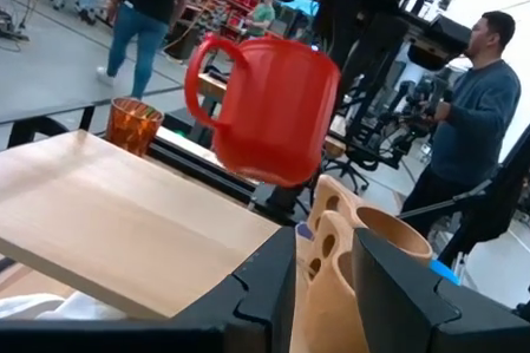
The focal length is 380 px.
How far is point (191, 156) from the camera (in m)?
0.86
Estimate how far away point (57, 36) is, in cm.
445.2
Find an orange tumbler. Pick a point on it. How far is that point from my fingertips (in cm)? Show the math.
Where the fingertips would meet: at (330, 247), depth ≈ 11.0 cm
Orange tumbler: at (133, 126), depth ≈ 66.8 cm
Ahead = object depth - fingertip depth = 66.8 - 11.0 = 55.8 cm
Right of the fingertips ≈ -29.2 cm
Down from the fingertips ≈ -11.3 cm
Distance = √(ahead² + right² + down²) = √(55.8² + (-29.2)² + (-11.3)²) = 64.0 cm
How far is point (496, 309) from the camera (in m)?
0.06
